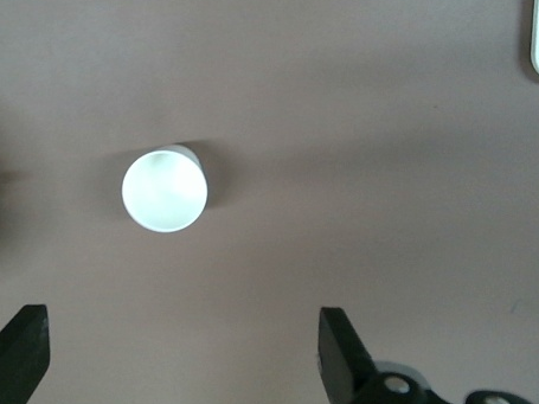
Operator question: how far should I jog the arm left/right and up/down to center on the white cup at x=152, y=191 (metres)? A rough figure will do. Positive means right and up. Answer: [-0.05, 0.01]
What distance along the pointing axis separates the jaws from the white cup at x=152, y=191 (metres)? A rough figure will do. Answer: 0.27
